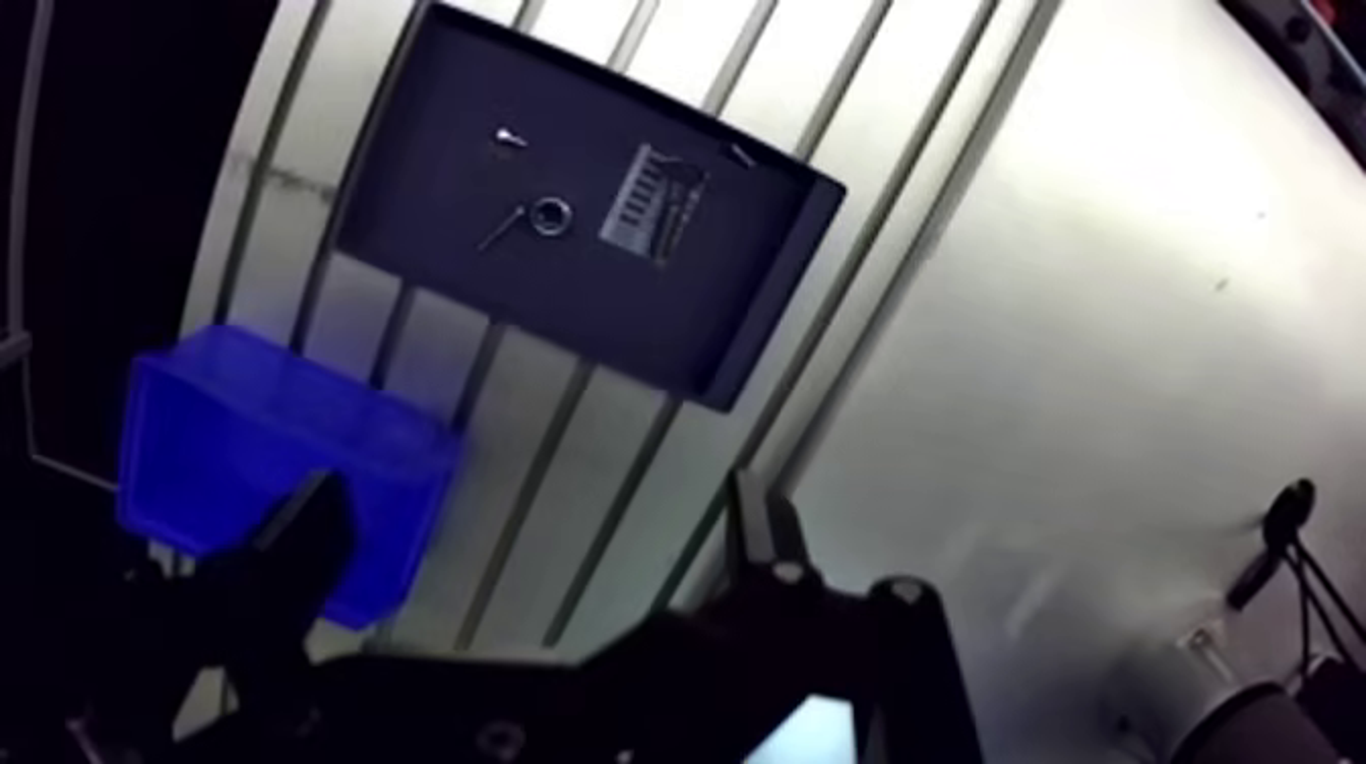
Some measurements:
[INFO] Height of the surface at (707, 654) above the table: 29.6cm
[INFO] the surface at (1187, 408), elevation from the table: 0.0cm
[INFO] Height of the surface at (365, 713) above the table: 30.6cm
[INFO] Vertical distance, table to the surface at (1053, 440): 0.0cm
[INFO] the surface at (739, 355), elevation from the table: 2.0cm
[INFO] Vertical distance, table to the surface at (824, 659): 28.1cm
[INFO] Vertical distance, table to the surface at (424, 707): 30.4cm
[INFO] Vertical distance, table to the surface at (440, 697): 30.1cm
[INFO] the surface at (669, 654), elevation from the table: 29.6cm
